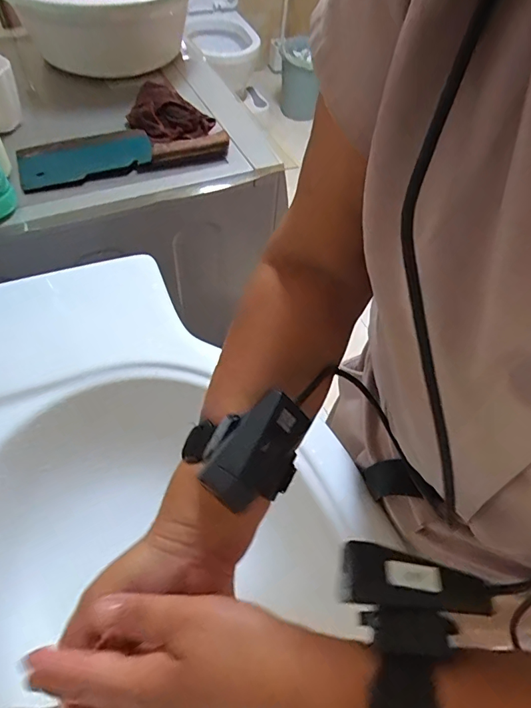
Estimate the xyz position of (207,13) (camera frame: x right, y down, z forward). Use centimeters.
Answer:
(-29.3, -173.5, 228.4)

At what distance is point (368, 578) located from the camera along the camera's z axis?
22.0cm

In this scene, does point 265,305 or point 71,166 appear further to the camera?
point 71,166

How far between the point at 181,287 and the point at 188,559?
0.602 meters

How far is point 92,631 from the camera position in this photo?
0.258m

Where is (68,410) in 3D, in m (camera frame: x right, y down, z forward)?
(-0.209, 0.060, 0.476)

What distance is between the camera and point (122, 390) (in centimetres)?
49.2

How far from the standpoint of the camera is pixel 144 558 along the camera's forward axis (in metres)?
0.267

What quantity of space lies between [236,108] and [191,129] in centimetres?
48.3

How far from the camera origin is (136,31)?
0.772m

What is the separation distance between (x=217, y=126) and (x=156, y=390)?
48.8 centimetres

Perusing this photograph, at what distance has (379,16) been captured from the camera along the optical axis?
19.4 centimetres

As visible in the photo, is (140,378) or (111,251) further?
(111,251)

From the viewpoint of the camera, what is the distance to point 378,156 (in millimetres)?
197

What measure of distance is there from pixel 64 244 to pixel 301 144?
2.204m

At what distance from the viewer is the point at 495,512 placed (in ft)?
0.781

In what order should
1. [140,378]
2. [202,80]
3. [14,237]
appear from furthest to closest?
[202,80] → [14,237] → [140,378]

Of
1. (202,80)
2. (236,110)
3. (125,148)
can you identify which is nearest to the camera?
(125,148)

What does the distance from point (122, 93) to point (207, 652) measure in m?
0.905

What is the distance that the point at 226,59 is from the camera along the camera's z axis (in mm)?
2228

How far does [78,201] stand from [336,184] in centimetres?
47.5

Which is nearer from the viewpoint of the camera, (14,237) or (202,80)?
(14,237)

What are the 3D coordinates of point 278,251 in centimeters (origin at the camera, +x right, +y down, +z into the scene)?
(0.8, -6.6, 29.0)
